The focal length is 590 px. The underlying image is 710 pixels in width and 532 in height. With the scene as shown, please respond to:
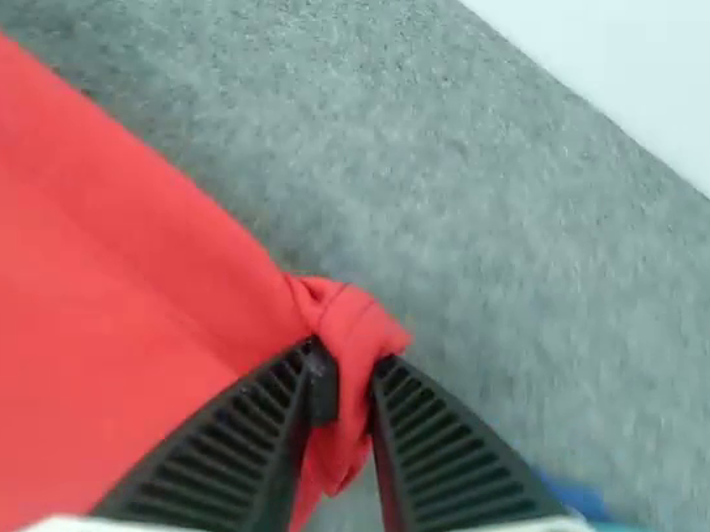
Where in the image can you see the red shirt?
(88, 303)

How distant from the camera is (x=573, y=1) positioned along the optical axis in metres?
0.343

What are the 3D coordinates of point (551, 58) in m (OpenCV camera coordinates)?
(0.126, -0.134, 0.371)

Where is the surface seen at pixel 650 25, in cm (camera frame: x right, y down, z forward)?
(17.3, -14.1, 33.6)

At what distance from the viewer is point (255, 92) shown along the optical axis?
0.289 metres

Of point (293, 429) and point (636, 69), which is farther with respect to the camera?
point (636, 69)

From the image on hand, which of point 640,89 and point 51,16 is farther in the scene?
point 640,89

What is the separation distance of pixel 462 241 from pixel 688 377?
0.159m

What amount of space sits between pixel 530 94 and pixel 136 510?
338mm

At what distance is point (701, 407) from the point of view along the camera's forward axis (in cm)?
32.9

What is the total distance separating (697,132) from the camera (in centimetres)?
37.4

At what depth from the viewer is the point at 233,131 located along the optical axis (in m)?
0.278

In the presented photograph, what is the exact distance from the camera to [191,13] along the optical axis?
28.9cm

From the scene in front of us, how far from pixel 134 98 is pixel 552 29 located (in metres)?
0.252

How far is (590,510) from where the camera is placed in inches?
11.04

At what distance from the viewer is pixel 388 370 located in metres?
0.123

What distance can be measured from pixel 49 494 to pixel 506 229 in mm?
238
